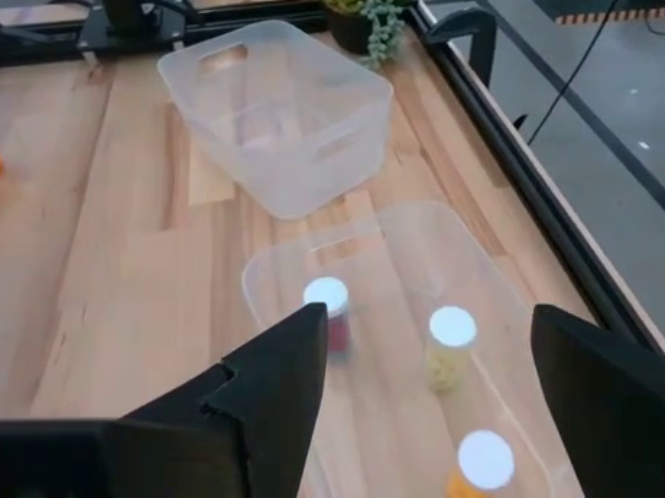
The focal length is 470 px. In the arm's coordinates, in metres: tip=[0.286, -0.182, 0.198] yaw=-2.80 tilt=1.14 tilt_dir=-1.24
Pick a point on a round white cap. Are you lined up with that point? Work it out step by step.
Round white cap: at (486, 455)
Spot straight below the gripper: below the image
Offset right in the image ~ 0.038 m
Offset up in the image ~ 0.019 m
Image right, in the arm's axes = (cos(yaw), sin(yaw)) = (cos(-2.80), sin(-2.80)) = (-0.942, -0.335)
Image up, in the arm's axes = (-sin(yaw), cos(yaw)) = (0.335, -0.942)
Move = offset right * image right + offset up * image up = 0.038 * (-0.942, -0.335) + 0.019 * (0.335, -0.942) = (-0.029, -0.031) m
New position = tip + move = (0.286, -0.182) + (-0.029, -0.031) = (0.257, -0.213) m
Length of the move = sqrt((-0.029)**2 + (-0.031)**2) = 0.042 m
Lined up (within 0.02 m)? 0.042 >= 0.02, so no
